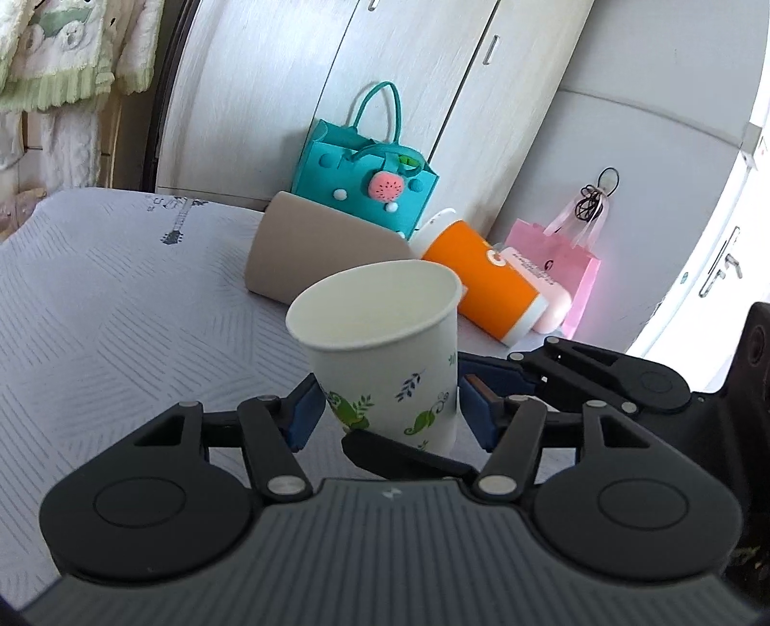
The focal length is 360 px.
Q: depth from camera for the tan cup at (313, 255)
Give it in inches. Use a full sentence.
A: The tan cup at (313, 255) sits 8.6 inches from the camera.
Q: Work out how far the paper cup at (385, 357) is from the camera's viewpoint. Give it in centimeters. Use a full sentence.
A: Relative to the camera, the paper cup at (385, 357) sits at a depth of 10.2 centimeters.
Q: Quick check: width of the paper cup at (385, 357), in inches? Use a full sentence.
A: Width-wise, the paper cup at (385, 357) comes in at 2.0 inches.
